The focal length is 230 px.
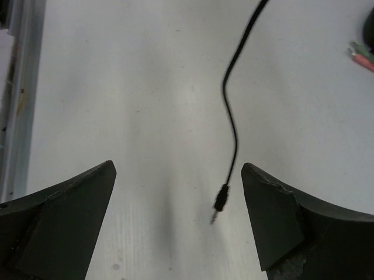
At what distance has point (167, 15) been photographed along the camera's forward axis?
0.351 metres

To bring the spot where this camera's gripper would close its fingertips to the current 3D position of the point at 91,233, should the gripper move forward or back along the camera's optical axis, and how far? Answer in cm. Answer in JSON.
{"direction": "back", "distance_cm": 3.3}

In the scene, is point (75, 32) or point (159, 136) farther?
point (75, 32)

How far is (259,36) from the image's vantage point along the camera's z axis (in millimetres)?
335

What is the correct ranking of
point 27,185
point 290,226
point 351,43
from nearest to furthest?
point 290,226, point 27,185, point 351,43

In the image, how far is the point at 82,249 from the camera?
0.348ft

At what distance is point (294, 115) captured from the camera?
11.38 inches

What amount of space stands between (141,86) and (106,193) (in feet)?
0.660

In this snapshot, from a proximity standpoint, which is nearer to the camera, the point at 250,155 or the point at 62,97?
the point at 250,155

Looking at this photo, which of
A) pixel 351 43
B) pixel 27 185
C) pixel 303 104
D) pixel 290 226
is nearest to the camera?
pixel 290 226

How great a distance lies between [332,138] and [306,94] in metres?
0.066

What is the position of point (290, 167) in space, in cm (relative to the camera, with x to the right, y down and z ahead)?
(12.1, 2.8, 26.6)

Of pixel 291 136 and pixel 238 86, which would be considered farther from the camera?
pixel 238 86

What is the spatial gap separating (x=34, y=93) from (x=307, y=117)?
362 millimetres

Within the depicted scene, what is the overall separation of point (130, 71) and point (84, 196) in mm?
244

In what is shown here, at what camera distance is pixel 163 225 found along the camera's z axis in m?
0.244

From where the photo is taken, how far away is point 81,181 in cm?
10.6

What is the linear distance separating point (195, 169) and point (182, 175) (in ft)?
0.057

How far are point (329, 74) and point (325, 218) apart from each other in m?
0.316

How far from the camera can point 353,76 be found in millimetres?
309

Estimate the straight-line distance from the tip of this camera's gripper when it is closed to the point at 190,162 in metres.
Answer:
0.120

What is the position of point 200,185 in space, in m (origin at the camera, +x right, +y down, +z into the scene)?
(0.015, 0.047, 0.259)

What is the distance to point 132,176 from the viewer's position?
0.864 feet

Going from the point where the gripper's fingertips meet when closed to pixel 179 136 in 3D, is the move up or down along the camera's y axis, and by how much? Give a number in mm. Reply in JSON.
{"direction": "up", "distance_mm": 25}

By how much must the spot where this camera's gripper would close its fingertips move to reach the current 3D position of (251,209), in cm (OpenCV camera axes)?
(4.3, 2.2, -1.8)

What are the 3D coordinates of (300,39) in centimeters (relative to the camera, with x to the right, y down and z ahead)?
(16.7, -15.4, 33.3)

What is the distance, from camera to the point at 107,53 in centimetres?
32.6
